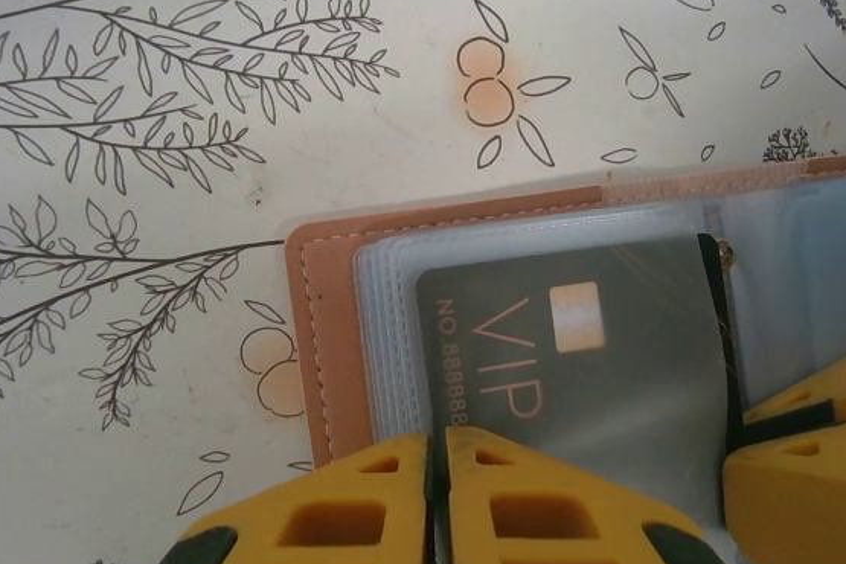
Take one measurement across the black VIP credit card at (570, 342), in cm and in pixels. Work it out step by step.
Actual size ≈ 3.1 cm
Edge pixels: (558, 253), (583, 428)
Size in the image = √((583 − 558)² + (428 − 253)²) = 177 px
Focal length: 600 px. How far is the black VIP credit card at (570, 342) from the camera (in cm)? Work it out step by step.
Distance = focal length × actual size / size in the image = 600 × 3.1 / 177 = 10.5 cm
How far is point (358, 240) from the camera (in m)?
0.10
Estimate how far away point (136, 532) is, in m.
0.10
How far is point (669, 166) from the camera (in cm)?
11.7
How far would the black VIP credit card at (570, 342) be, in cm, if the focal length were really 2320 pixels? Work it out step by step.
Distance = focal length × actual size / size in the image = 2320 × 3.1 / 177 = 40.6 cm
